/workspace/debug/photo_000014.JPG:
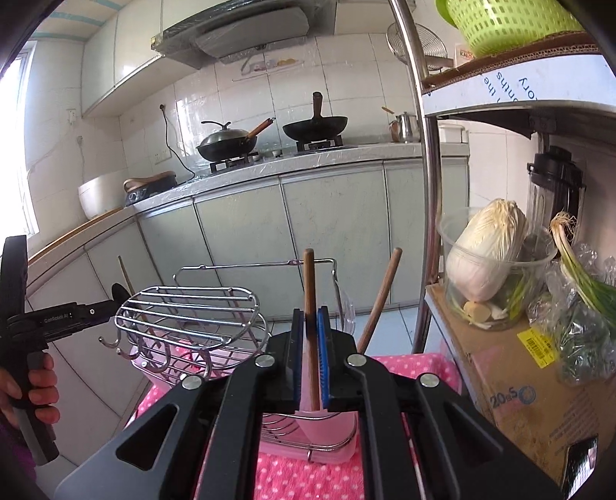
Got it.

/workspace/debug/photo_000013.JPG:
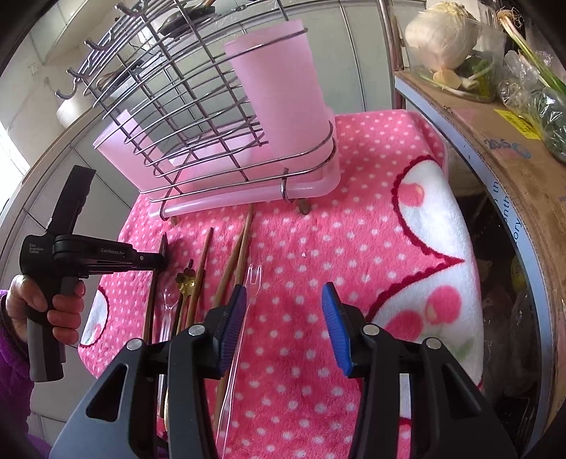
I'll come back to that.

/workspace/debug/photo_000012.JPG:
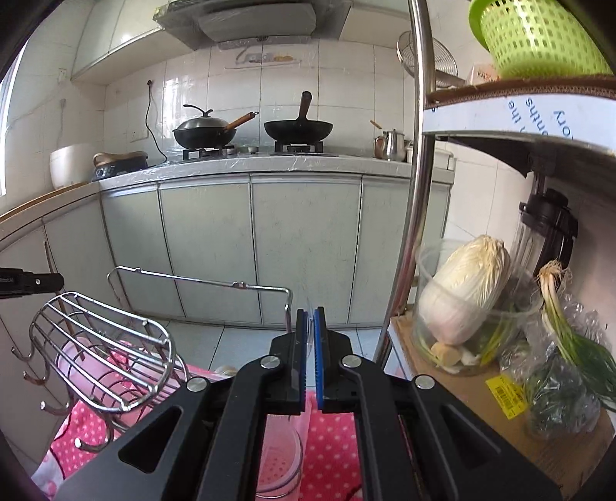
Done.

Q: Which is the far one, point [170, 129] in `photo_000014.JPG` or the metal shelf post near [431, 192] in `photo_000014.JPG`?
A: point [170, 129] in `photo_000014.JPG`
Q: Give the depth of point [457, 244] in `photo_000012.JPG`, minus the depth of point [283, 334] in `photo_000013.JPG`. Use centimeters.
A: 22.8 centimetres
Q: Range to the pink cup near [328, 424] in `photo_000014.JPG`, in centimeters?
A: about 16.1 centimetres
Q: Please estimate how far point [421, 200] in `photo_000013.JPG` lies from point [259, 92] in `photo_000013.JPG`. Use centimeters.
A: about 17.2 centimetres
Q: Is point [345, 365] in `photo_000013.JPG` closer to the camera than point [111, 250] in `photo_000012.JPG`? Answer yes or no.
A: yes
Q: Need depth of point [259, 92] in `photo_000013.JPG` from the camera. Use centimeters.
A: about 13.0 centimetres
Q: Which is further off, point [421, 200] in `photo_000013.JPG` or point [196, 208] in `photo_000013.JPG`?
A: point [196, 208] in `photo_000013.JPG`
